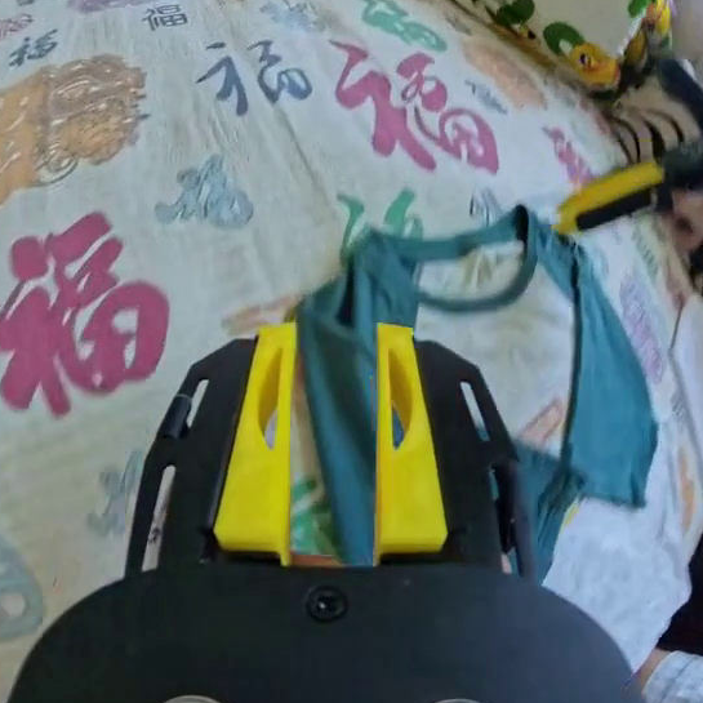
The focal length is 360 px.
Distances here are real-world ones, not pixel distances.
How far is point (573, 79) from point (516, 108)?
15.73 inches

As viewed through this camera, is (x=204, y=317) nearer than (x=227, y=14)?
Yes

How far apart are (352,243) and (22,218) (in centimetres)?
24.9

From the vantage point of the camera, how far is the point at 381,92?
0.32 meters

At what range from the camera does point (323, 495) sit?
221 mm

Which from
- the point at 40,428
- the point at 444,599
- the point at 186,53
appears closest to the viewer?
the point at 444,599

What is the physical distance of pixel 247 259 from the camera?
0.771ft

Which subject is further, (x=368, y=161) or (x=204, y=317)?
(x=368, y=161)

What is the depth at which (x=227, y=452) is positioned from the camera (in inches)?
3.05

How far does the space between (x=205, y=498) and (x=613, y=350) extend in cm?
45.0

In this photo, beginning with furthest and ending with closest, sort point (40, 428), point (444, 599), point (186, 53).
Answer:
point (186, 53)
point (40, 428)
point (444, 599)

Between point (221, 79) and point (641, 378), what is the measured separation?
0.58m

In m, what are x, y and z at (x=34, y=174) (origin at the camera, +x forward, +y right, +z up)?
(0.185, -0.239, 0.128)

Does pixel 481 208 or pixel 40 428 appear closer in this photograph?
pixel 40 428

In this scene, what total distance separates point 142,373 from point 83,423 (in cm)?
4.9

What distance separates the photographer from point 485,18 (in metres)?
0.52

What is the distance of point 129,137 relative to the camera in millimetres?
218

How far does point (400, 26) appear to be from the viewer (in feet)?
1.25

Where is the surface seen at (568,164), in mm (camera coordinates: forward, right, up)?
(453, 339, 279)

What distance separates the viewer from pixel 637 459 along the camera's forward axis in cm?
35.1

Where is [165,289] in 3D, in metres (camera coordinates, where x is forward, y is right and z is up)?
(0.211, -0.119, 0.038)

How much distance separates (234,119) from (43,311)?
0.688ft

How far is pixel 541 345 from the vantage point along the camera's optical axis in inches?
12.42
